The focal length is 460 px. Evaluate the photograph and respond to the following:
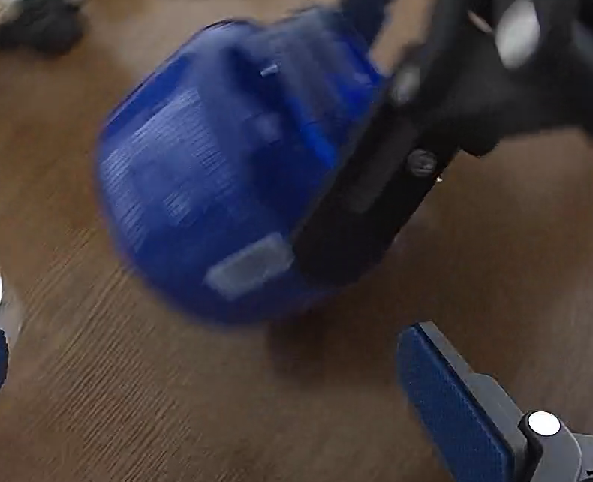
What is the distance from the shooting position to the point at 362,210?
0.318ft

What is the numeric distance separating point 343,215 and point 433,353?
1.51 inches

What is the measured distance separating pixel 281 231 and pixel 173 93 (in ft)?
0.154

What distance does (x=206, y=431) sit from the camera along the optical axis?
16.0 centimetres

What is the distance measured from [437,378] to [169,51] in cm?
29.9

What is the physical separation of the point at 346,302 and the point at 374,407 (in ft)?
0.135

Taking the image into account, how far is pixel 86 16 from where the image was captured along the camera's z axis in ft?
1.394

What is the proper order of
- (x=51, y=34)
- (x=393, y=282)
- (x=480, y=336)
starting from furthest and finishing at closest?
1. (x=51, y=34)
2. (x=393, y=282)
3. (x=480, y=336)

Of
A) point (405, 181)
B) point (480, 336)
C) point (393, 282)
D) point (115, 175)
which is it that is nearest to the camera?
point (405, 181)

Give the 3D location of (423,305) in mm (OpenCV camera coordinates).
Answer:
(46, 23, 160)

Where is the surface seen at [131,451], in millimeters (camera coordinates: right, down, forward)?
(-61, 86, 162)

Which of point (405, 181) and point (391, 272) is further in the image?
point (391, 272)

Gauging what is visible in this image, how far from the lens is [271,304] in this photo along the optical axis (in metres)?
0.126

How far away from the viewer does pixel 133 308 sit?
0.199 m

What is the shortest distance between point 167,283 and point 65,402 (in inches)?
4.37

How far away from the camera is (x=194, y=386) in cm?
17.1

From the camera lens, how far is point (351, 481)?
136 mm

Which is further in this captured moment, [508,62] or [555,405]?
[555,405]

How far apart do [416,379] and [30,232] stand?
0.248 metres

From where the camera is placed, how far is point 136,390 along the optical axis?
0.177 m

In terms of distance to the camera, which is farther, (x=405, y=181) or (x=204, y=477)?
(x=204, y=477)

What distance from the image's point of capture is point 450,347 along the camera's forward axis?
10.1 centimetres

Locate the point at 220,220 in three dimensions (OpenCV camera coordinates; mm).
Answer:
(-18, -5, 111)
